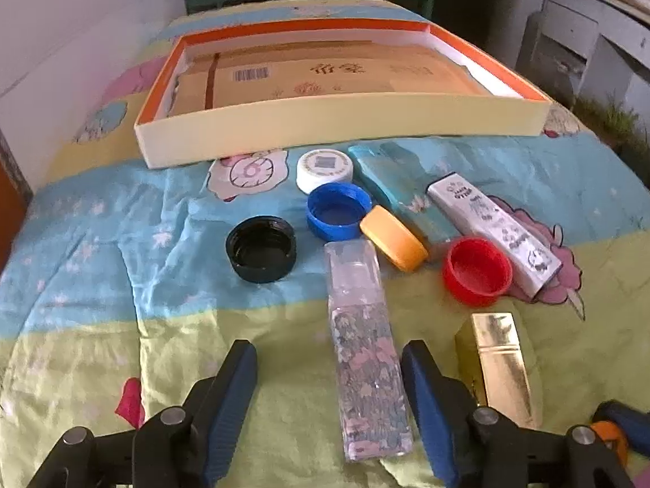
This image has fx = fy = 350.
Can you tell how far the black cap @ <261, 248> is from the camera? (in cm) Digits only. 14.9
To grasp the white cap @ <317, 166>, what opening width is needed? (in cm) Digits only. 3.0
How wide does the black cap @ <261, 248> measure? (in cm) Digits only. 3.0
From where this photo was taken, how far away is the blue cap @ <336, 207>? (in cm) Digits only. 16.8
